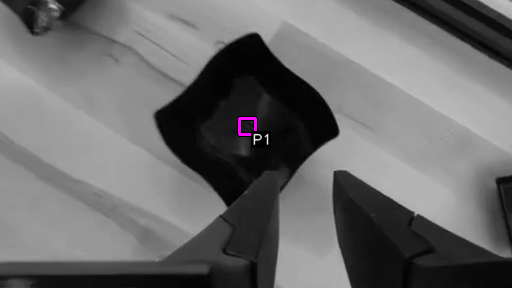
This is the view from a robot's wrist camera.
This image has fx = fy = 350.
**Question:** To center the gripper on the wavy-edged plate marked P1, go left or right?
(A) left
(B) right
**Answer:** (A) left

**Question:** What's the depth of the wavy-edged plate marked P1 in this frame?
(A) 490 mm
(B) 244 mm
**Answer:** (B) 244 mm

